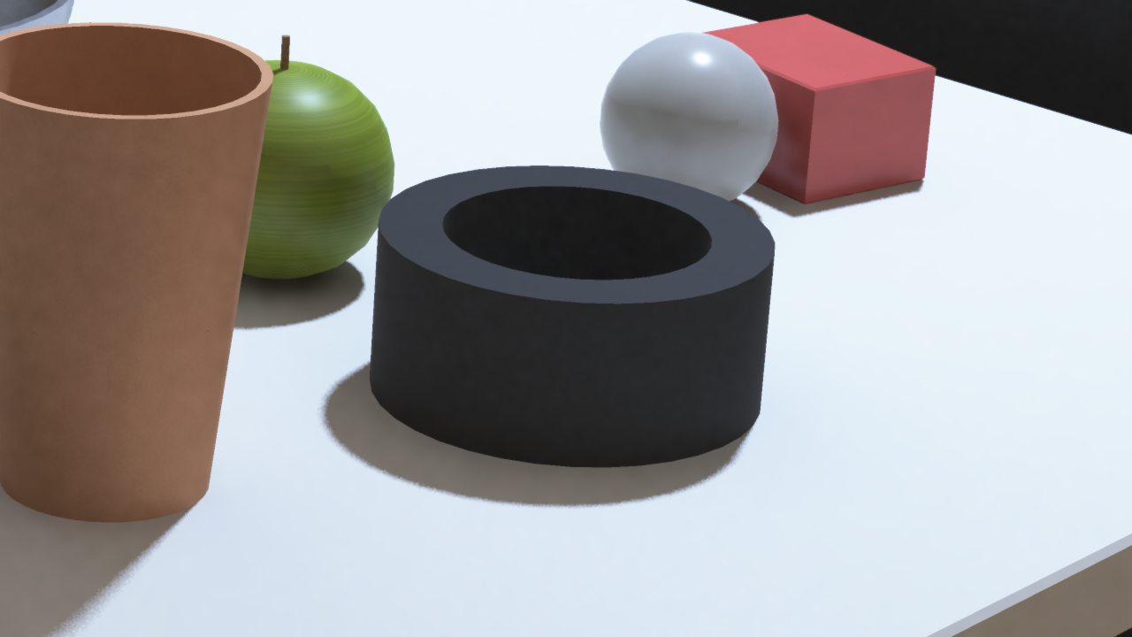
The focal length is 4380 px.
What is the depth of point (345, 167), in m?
1.284
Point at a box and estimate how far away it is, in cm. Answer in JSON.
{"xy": [838, 108], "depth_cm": 140.5}
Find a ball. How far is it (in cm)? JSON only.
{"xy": [691, 114], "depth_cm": 136.2}
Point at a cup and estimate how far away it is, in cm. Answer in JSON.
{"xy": [120, 260], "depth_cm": 110.5}
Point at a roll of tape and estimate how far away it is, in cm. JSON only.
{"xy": [564, 337], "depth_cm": 118.2}
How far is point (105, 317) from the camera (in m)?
1.112
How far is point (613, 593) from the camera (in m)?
1.120
